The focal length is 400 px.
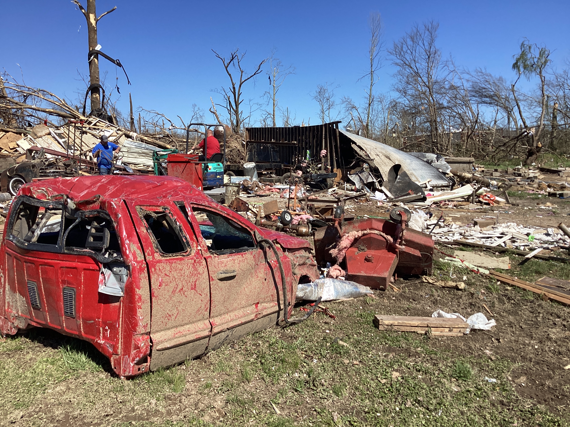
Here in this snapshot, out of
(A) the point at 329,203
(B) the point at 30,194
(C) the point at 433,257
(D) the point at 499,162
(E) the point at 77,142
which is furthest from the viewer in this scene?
(D) the point at 499,162

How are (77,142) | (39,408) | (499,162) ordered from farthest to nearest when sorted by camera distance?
(499,162) → (77,142) → (39,408)

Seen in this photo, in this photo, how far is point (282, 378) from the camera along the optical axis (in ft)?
11.8

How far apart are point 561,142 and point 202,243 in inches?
1465

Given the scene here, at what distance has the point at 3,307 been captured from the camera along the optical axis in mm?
3701

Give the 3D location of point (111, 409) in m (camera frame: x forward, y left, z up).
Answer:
(3.01, 1.31, -1.49)

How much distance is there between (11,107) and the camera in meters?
18.9

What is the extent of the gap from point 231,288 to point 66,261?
1.44 meters

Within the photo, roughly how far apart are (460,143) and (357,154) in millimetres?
15136

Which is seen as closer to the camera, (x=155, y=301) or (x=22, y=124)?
(x=155, y=301)

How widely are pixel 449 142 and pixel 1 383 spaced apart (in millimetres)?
30447

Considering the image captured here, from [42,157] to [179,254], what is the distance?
13091mm

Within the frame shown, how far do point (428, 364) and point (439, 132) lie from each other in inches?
1191

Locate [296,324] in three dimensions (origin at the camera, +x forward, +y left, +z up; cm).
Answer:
(471, -14, -132)

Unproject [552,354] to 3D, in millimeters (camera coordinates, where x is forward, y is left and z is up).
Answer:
(4273, -2877, -1515)

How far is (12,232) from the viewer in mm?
3617

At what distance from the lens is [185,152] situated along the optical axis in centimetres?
1716

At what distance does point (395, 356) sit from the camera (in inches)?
160

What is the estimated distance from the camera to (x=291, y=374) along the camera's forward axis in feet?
12.0

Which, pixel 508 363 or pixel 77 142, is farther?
pixel 77 142

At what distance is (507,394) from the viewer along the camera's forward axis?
11.4ft

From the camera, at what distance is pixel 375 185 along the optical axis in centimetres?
1725

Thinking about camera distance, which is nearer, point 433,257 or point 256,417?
point 256,417
